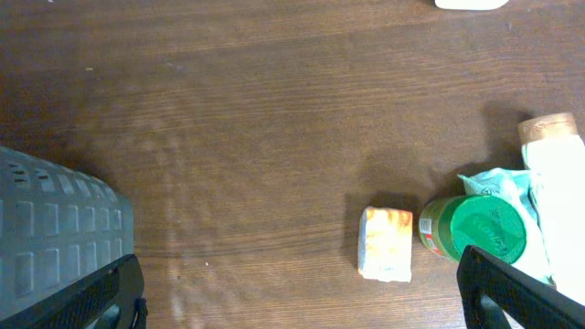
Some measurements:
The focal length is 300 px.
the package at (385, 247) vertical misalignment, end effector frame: 0.15 m down
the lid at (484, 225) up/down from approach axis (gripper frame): 0.09 m down
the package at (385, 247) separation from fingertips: 0.25 m
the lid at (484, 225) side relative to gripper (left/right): right
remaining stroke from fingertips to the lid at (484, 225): 0.14 m
